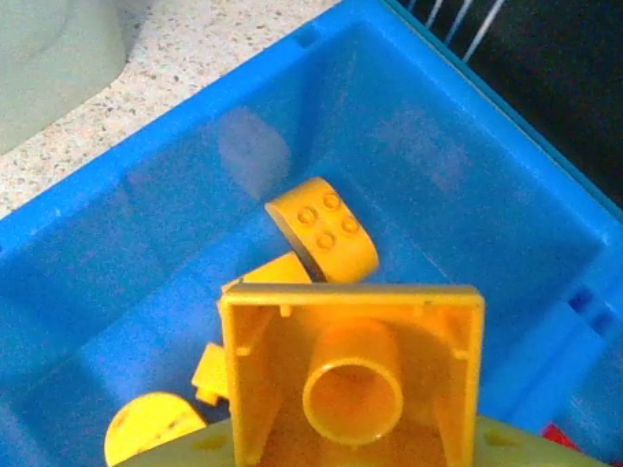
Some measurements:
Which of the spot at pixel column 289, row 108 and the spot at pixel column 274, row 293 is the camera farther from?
the spot at pixel column 289, row 108
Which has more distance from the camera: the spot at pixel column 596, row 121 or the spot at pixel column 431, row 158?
the spot at pixel column 596, row 121
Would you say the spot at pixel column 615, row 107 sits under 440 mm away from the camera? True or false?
true
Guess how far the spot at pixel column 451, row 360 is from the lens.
73 mm
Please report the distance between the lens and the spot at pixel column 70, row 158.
301 mm
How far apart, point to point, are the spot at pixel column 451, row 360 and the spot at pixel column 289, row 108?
177 mm
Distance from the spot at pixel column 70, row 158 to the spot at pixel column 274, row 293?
270 mm
